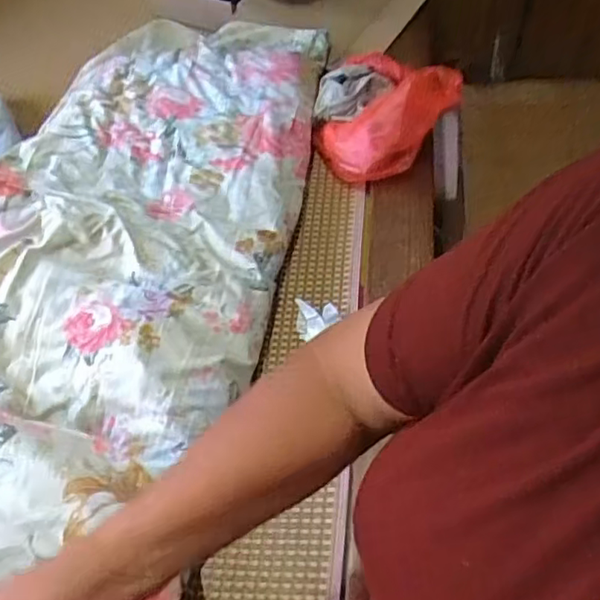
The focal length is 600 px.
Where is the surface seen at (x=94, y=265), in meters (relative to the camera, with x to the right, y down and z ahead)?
(-0.290, -0.049, 0.843)

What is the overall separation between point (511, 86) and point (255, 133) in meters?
1.346

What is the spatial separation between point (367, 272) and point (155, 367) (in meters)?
0.338

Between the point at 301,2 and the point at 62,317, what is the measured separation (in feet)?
2.984

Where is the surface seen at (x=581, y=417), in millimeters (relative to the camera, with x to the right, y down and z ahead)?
(106, 44, 224)

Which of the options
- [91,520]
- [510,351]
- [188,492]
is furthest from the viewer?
[91,520]

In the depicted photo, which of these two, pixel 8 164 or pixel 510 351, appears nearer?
pixel 510 351

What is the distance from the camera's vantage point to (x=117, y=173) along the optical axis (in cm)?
96.5

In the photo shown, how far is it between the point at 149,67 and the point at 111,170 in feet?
0.888

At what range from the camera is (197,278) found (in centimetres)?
84.6

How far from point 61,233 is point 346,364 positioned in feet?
2.008

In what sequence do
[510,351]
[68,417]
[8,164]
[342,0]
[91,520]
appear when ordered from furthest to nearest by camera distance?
[342,0] > [8,164] > [68,417] > [91,520] > [510,351]

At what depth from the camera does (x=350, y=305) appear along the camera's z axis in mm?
894

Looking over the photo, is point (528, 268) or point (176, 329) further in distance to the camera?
point (176, 329)

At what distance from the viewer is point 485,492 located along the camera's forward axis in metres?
0.253

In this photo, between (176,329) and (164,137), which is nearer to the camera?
(176,329)

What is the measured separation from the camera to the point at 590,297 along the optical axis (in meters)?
0.233

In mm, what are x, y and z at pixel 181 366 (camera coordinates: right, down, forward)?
(-152, 85, 764)

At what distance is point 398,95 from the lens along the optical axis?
985mm

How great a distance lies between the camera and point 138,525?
1.239 ft

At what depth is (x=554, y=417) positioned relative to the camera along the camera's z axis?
23.3 cm

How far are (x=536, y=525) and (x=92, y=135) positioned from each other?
0.969 metres

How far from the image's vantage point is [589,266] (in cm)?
23.7
